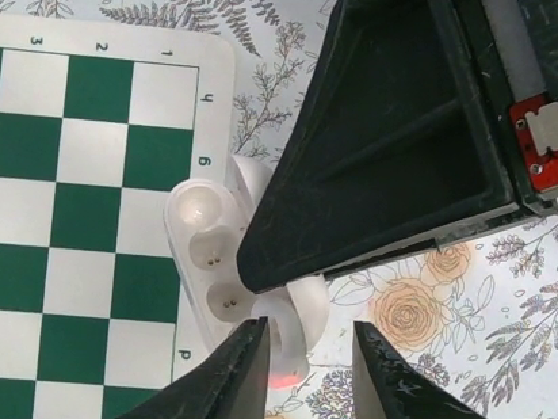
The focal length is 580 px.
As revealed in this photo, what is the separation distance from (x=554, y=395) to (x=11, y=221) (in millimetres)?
329

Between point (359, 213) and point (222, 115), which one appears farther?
point (222, 115)

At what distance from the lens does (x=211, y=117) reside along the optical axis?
1.136ft

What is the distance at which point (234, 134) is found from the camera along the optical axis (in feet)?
1.135

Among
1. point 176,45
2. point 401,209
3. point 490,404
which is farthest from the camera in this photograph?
point 176,45

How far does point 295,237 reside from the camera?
0.157 metres

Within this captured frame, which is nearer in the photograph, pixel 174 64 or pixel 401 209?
pixel 401 209

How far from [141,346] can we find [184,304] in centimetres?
3.3

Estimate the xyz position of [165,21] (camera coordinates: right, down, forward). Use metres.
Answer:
(-0.065, -0.109, 0.355)

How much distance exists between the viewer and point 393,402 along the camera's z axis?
87 millimetres

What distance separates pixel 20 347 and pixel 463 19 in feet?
0.960

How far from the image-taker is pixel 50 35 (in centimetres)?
35.2

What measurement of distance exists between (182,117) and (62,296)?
0.398ft

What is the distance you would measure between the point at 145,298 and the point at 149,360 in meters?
0.034

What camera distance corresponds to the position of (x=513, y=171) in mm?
122

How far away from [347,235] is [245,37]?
23.5 cm

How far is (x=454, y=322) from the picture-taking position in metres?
0.332

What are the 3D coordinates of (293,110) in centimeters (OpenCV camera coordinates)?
(0.9, -5.7, 34.8)

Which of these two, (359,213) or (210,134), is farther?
(210,134)

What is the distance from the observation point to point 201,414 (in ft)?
0.272

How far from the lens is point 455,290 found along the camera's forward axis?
1.097ft

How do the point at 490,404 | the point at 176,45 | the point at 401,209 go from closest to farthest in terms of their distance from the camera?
the point at 401,209
the point at 490,404
the point at 176,45

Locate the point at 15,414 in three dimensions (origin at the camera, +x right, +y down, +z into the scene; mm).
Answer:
(-144, 113, 320)
